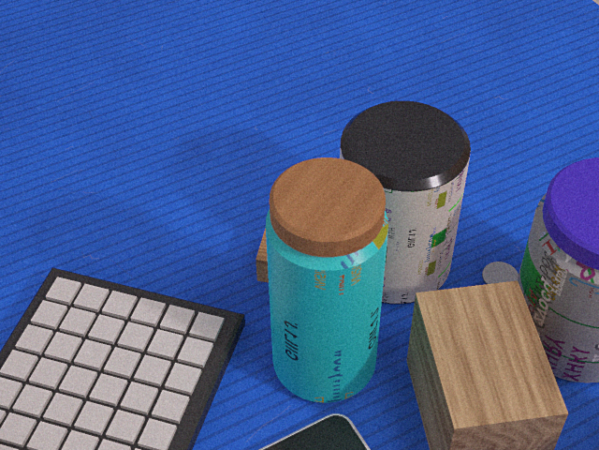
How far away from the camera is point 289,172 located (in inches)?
18.03

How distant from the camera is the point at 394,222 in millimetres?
524

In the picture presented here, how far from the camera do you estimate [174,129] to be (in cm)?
69.6

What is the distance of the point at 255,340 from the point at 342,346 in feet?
0.299

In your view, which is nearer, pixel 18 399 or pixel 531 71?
pixel 18 399

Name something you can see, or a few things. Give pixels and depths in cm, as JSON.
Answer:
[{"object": "jar", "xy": [326, 277], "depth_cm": 44.6}, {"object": "coin", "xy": [499, 273], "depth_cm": 59.8}]

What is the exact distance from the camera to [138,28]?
30.72 inches

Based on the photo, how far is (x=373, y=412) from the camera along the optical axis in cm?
53.3

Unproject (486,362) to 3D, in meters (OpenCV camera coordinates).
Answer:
(0.096, 0.070, 0.476)

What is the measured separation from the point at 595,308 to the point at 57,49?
1.598ft

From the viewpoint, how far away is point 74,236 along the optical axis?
62.5 cm

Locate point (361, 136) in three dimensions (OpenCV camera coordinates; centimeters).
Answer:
(3.5, -5.0, 52.7)

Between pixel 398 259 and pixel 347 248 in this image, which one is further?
pixel 398 259

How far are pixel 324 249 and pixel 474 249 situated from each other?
0.681ft

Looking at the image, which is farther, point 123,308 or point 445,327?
point 123,308

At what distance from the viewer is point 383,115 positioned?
539 mm

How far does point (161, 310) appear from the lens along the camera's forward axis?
1.844ft

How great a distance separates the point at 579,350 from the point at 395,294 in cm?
11.5
